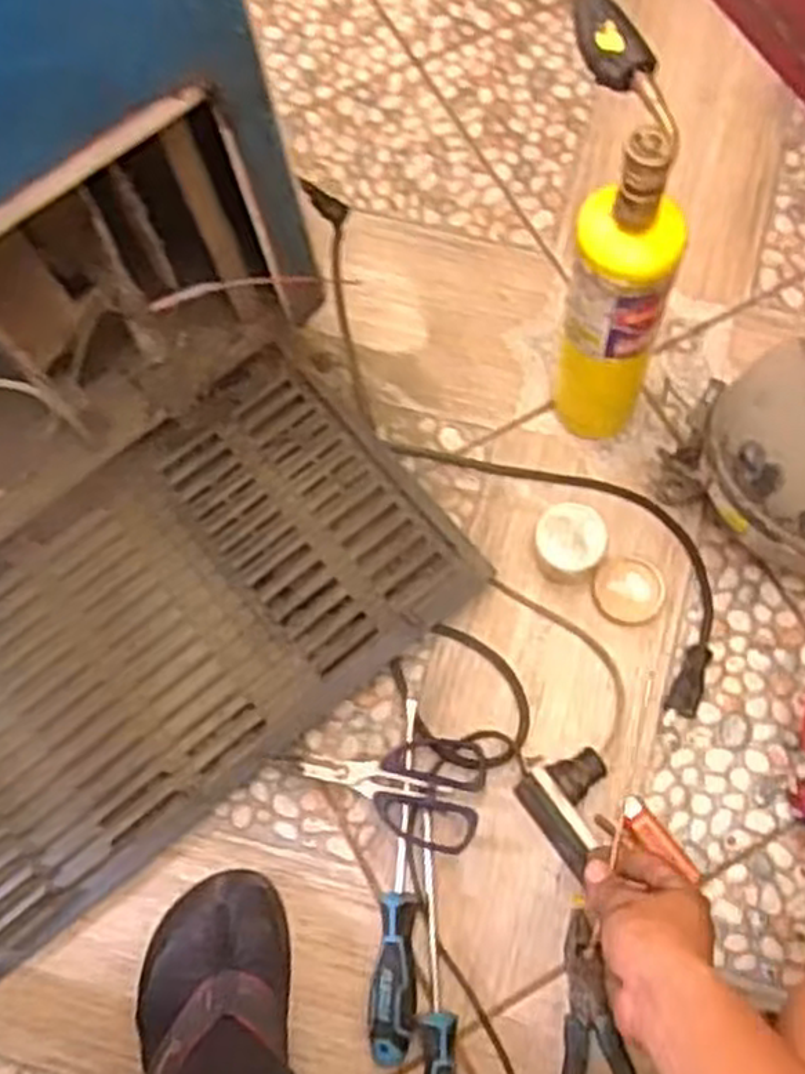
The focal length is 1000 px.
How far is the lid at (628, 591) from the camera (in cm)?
81.7
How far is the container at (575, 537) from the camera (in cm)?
81.2
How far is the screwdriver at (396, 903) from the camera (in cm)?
73.4
